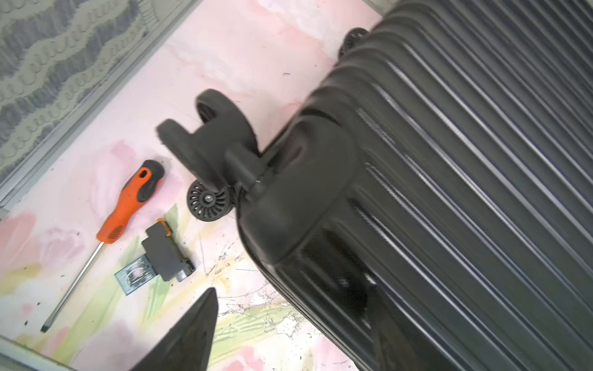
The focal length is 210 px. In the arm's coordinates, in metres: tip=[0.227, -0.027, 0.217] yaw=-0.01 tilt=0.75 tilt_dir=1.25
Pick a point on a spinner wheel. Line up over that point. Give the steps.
Spinner wheel: at (209, 200)
Going straight down, the gripper lands at: (293, 298)
Error right in the picture: about -0.060 m
Error up in the picture: about 0.069 m
Picture right, in the arm's axes = (cos(yaw), sin(yaw)) = (cos(-0.01), sin(-0.01)) = (1.000, -0.010)
Picture up, in the arm's axes = (-sin(yaw), cos(yaw)) = (0.010, 1.000)
Move = error right * picture right + error up * picture up = -0.060 * (1.000, -0.010) + 0.069 * (0.010, 1.000) = (-0.059, 0.070) m
Goal = tip + move = (0.227, -0.027) + (-0.059, 0.070) = (0.168, 0.043) m
Distance to move = sqrt((-0.059)^2 + 0.070^2) = 0.092 m
Lined up before moving (within 0.02 m)? 0.092 >= 0.02, so no
